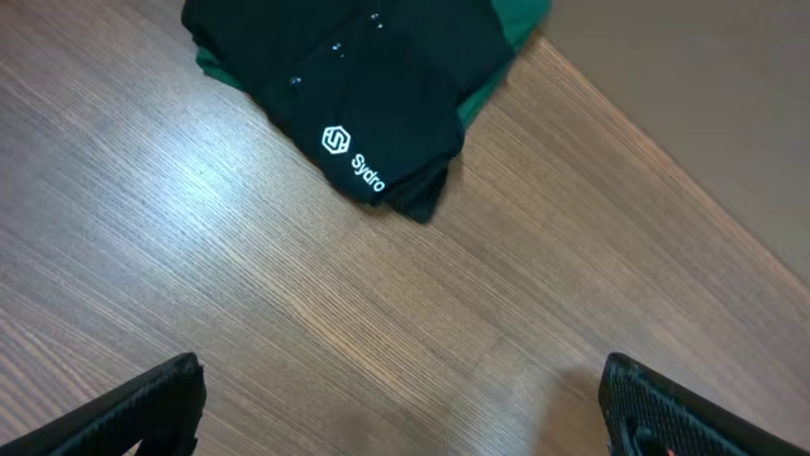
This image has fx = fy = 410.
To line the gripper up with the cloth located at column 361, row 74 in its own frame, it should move 0.037 m to the left and 0.039 m up.
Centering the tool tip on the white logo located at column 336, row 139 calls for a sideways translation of 0.057 m to the left.
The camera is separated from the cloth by 0.329 m.
